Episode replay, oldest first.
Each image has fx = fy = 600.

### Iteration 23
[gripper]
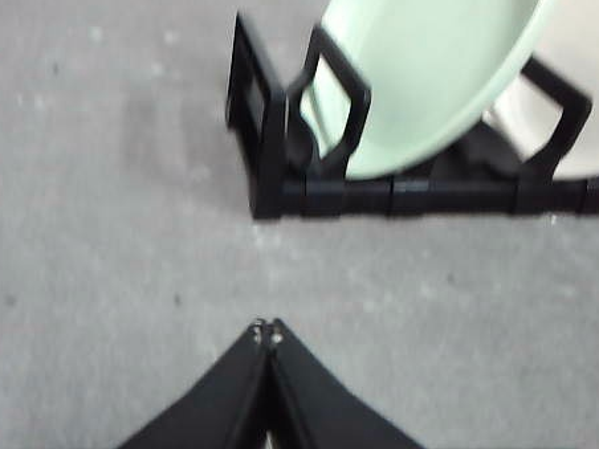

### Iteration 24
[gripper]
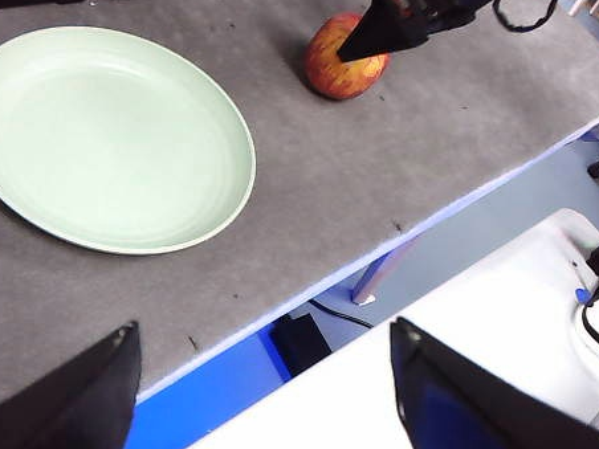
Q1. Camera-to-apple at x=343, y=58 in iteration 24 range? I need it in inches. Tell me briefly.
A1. Estimated at 20.9 inches.

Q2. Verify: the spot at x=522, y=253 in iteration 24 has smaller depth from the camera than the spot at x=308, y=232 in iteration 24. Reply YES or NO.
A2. NO

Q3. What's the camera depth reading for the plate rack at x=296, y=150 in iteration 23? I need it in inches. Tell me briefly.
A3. 14.4 inches, roughly.

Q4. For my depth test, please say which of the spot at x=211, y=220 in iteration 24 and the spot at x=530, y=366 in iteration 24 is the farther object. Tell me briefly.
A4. My answer is the spot at x=530, y=366 in iteration 24.

